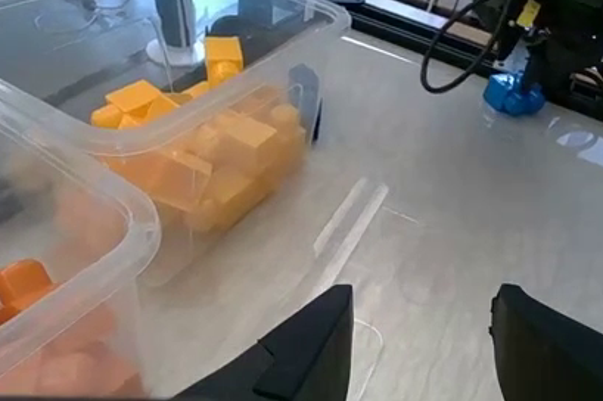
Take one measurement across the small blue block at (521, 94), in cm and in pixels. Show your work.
Real size ≈ 7.5 cm
Edges: (484, 94), (543, 94)
Apparent size = 543 − 484 = 59 px
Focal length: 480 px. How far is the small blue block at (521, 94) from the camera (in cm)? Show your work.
Distance from the camera = focal length × real size / apparent size = 480 × 7.5 / 59 = 61.0 cm
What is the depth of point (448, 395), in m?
0.335
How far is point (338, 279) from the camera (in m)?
0.391
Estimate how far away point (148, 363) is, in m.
0.315
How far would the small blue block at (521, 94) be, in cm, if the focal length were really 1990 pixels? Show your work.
Distance from the camera = focal length × real size / apparent size = 1990 × 7.5 / 59 = 253.0 cm
